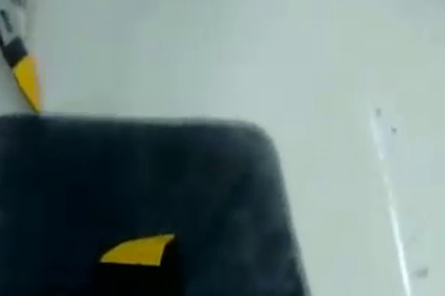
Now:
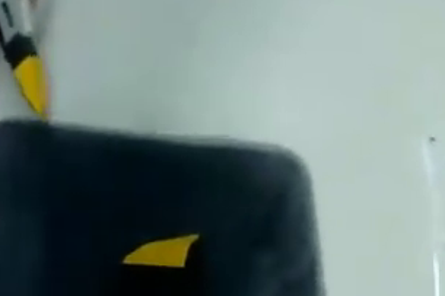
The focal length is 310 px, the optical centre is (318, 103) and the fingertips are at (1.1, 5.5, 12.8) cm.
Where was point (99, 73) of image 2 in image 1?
[84, 71]
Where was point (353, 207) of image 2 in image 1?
[315, 174]
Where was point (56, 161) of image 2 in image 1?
[47, 151]
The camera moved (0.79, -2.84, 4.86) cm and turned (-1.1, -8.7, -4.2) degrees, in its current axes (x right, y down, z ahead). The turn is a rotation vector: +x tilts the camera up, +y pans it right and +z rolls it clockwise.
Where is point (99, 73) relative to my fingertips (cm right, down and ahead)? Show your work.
Same point in image 1: (84, 71)
Lens distortion: too large to triangulate
Depth by eye ≈ 24.4 cm
Right of the camera ≈ -21.2 cm
Down from the camera ≈ -2.9 cm
Offset = (right, down, depth) - fingertips = (-21.2, -2.9, 24.4) - (1.1, 5.5, 12.8) = (-22.3, -8.4, 11.6) cm
Would closing now pinch that exact spot? no
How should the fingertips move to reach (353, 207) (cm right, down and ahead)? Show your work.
Same point in image 1: (315, 174)
Lens distortion: too large to triangulate
Depth by eye ≈ 28.8 cm
Right of the camera ≈ 3.4 cm
Down from the camera ≈ 10.1 cm
Offset = (right, down, depth) - fingertips = (3.4, 10.1, 28.8) - (1.1, 5.5, 12.8) = (2.3, 4.6, 16.0) cm
Would closing now pinch that exact spot? no
